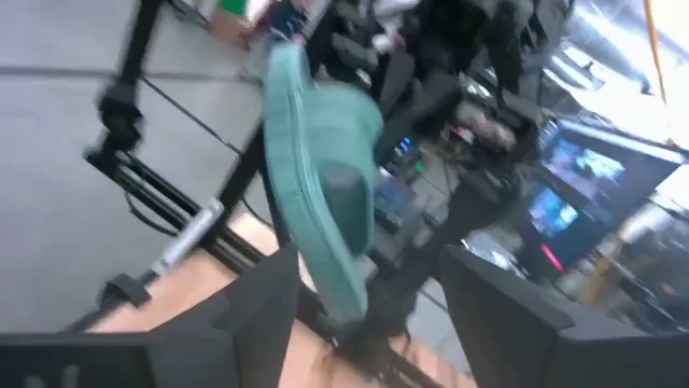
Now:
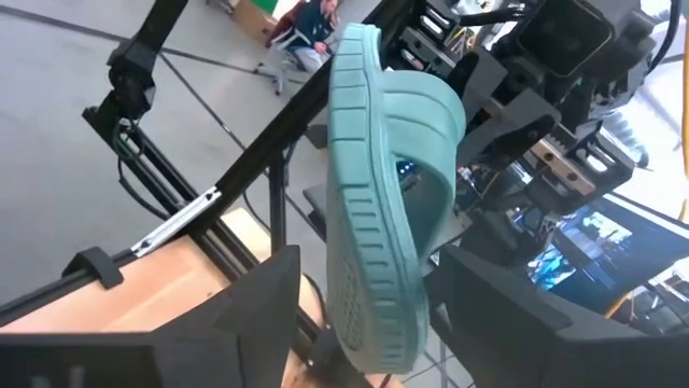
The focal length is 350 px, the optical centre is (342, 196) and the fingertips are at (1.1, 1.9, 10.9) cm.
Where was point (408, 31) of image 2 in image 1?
[336, 37]
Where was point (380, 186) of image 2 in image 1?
[307, 198]
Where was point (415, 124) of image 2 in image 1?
[333, 132]
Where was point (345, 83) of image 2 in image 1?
[274, 110]
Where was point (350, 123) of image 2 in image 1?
[279, 146]
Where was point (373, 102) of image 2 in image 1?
[295, 124]
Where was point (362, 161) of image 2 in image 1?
[290, 177]
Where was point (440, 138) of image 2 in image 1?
[357, 137]
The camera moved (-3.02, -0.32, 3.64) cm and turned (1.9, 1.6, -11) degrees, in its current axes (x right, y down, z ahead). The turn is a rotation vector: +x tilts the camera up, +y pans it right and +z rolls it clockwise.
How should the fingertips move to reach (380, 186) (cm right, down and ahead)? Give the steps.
Match in image 1: (307, 198)
Lens distortion: small
Corrected for the turn = (307, 198) rotated by (-1.9, -1.6, 11) degrees = (296, 202)
Parallax in x = 296 − 380 = -84 px
Pixels from centre = 296 − 342 = -46 px
Depth = (focal length × move right − pixels from centre × move ahead) / parallax = (350 × (-3.02) − (-46) × 3.64) / (-84) = (-1057 − (-167.44)) / (-84) = -889.56 / (-84) = 10.6 cm
Right of the camera = (x − centre x) × depth / focal length = (380 − 342) × 10.6 / 350 = 1.2 cm
Down from the camera = (y − centre y) × depth / focal length = (186 − 196) × 10.6 / 350 = -0.3 cm
From the fingertips = (right, down, depth) − fingertips = (1.2, -0.3, 10.6) − (1.1, 1.9, 10.9) = (0.1, -2.2, -0.3) cm
Would the fingertips close on that exact spot? no
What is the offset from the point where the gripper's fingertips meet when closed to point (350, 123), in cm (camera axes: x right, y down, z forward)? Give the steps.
Match in image 1: (279, 146)
Lens distortion: small
Corrected for the turn = (279, 146) rotated by (-1.9, -1.6, 11) degrees = (279, 145)
Parallax in x = 279 − 350 = -71 px
Pixels from centre = 279 − 342 = -63 px
Depth = (focal length × move right − pixels from centre × move ahead) / parallax = (350 × (-3.02) − (-63) × 3.64) / (-71) = (-1057 − (-229.32)) / (-71) = -827.68 / (-71) = 11.7 cm
Right of the camera = (x − centre x) × depth / focal length = (350 − 342) × 11.7 / 350 = 0.3 cm
Down from the camera = (y − centre y) × depth / focal length = (123 − 196) × 11.7 / 350 = -2.4 cm
From the fingertips = (right, down, depth) − fingertips = (0.3, -2.4, 11.7) − (1.1, 1.9, 10.9) = (-0.8, -4.3, 0.8) cm
Would the fingertips close on that exact spot? no
